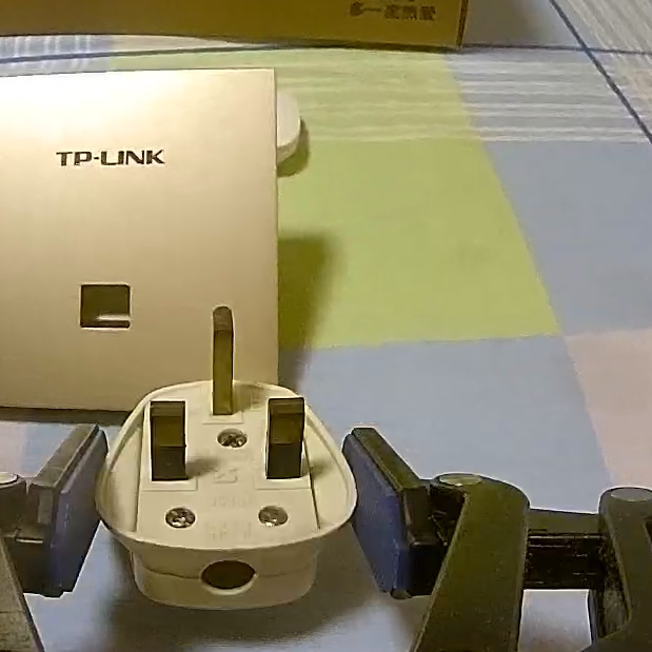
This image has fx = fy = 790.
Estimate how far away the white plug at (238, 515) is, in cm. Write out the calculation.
Actual span: about 4.2 cm
Edge pixels: (142, 400), (303, 592)
Span in the image = sqrt((303 - 142)^2 + (592 - 400)^2) = 251 px
Distance = focal length * actual span / span in the image = 790 * 4.2 / 251 = 13.2 cm
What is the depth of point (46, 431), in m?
0.193
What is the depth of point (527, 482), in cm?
17.5
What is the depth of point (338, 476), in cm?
12.9
